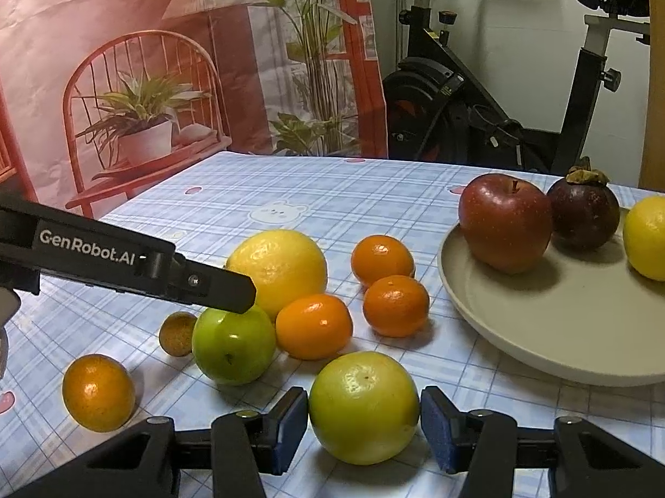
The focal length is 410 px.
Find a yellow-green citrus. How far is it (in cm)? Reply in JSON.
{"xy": [364, 407], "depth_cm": 13.2}
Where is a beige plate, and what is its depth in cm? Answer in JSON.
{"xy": [582, 339], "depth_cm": 20.3}
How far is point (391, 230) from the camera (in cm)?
34.2
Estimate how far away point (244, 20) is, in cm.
83.8
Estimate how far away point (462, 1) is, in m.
1.142
